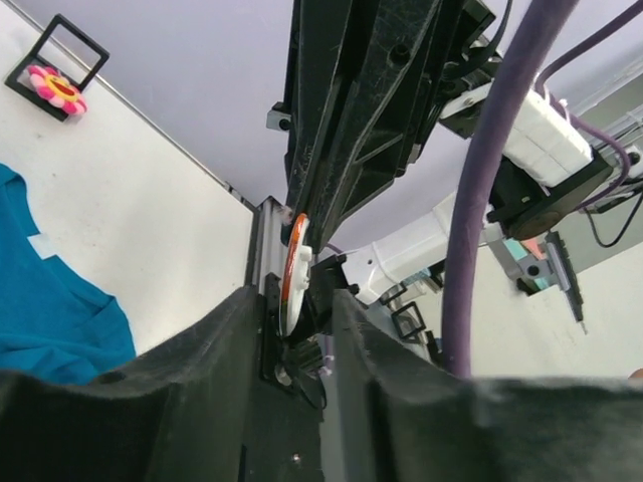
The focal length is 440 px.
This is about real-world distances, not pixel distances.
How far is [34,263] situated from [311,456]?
0.392 meters

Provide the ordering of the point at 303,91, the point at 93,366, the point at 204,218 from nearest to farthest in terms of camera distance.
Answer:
the point at 303,91
the point at 93,366
the point at 204,218

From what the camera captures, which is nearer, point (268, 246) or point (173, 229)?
point (173, 229)

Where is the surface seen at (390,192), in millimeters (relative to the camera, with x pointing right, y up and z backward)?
(135, 96, -863)

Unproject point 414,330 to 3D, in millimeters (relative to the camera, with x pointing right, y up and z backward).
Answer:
(220, -213, -1035)

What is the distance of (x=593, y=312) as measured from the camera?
236.1 cm

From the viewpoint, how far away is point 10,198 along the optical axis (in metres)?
0.402

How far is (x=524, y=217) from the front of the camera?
48.3 cm

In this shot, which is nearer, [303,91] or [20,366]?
[303,91]

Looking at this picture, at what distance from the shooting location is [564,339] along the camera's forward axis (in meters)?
2.384

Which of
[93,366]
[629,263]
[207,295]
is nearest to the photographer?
[93,366]

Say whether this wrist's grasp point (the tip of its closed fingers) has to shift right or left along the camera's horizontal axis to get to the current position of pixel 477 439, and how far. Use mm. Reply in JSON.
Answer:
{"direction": "right", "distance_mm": 21}

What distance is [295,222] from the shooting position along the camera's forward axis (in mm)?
159

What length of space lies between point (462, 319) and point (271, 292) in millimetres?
585

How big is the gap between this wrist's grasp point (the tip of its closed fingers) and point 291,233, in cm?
2.6

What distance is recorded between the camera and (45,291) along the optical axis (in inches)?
14.82

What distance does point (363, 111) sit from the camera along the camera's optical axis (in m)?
0.163

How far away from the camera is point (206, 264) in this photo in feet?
1.958

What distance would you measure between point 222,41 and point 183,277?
372 mm

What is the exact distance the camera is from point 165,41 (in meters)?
0.657

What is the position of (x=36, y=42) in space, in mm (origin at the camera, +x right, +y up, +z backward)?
(-349, 243, -519)

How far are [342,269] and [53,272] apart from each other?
0.341m

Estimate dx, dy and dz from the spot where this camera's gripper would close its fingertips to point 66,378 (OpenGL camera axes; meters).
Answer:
(-0.200, -0.094, -0.198)

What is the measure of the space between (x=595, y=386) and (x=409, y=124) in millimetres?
183

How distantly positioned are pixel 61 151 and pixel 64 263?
0.520 feet

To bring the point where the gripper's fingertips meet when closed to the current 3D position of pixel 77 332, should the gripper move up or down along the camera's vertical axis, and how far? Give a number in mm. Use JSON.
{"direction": "down", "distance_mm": 65}

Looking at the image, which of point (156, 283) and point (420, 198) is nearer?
point (156, 283)
